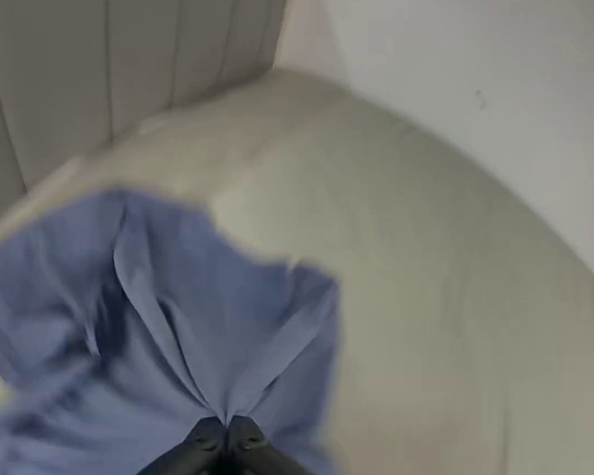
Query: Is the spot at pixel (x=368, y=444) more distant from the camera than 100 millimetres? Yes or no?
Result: yes
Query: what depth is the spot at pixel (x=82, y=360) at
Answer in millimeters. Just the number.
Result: 203
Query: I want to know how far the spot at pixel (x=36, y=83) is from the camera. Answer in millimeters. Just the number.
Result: 256
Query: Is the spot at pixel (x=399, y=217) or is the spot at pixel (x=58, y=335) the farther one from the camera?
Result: spot at pixel (x=399, y=217)
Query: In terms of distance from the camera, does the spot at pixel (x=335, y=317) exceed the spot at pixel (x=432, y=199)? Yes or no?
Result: no
